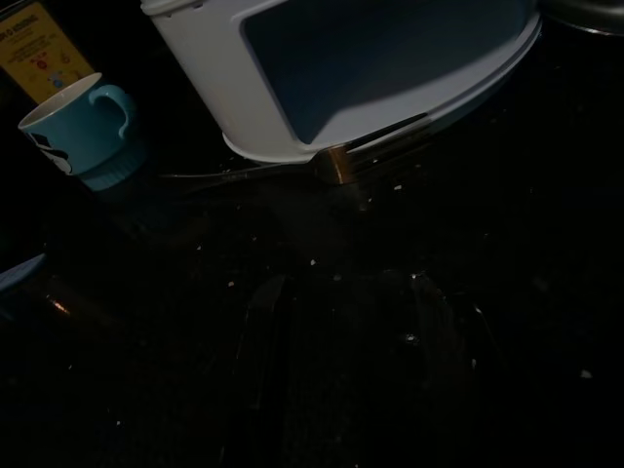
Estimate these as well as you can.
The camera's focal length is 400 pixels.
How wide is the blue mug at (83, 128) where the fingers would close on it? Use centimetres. I'd estimate 10.4 centimetres.
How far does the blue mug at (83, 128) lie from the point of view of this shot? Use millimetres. The camera is 327 millimetres from the blue mug at (83, 128).
